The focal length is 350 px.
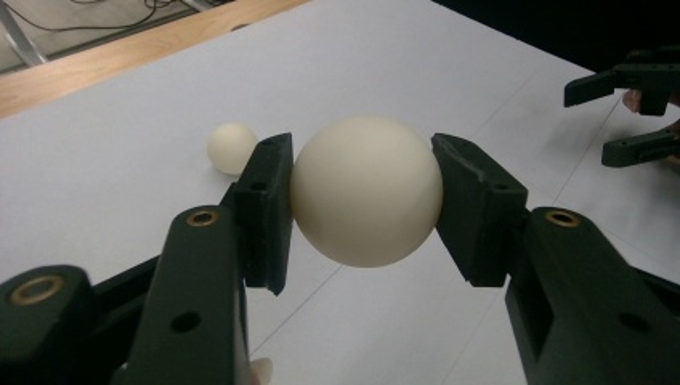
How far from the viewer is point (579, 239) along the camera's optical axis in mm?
69

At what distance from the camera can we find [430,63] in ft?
1.382

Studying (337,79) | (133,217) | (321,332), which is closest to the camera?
(321,332)

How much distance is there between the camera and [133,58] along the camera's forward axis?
0.404m

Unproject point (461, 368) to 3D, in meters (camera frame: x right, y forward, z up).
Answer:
(0.073, 0.208, -0.106)

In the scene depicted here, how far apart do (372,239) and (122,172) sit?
0.256 m

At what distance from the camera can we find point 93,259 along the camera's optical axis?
0.227 m

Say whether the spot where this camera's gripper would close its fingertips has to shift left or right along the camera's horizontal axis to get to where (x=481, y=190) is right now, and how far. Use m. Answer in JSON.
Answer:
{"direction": "right", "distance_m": 0.029}

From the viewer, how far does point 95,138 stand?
0.962 ft

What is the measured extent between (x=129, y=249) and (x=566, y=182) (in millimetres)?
364

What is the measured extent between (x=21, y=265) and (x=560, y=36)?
3.545ft

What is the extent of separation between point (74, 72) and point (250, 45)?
0.193 m

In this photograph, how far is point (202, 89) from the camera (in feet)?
1.142

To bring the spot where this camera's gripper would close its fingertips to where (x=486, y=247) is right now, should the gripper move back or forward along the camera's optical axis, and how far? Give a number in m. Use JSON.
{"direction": "back", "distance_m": 0.024}

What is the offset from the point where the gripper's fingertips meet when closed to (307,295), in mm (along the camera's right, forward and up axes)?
(-26, 118, -72)

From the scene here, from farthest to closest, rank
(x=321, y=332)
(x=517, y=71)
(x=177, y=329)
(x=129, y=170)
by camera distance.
(x=517, y=71), (x=129, y=170), (x=321, y=332), (x=177, y=329)

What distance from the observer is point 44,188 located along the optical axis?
0.845 feet

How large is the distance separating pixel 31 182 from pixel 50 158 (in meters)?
0.026

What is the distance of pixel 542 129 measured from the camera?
0.364 meters

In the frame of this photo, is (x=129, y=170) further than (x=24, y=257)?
Yes

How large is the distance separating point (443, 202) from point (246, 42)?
38.1 centimetres

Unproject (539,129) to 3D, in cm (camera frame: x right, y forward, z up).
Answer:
(21.0, 36.3, 6.7)

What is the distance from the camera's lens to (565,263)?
6.3cm

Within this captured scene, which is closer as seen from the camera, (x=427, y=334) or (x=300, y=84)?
(x=427, y=334)

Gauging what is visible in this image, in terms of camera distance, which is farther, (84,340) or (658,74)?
(658,74)

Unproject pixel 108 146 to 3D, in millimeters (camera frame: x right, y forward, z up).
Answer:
(-194, 289, 38)

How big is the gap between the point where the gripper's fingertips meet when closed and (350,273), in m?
0.144
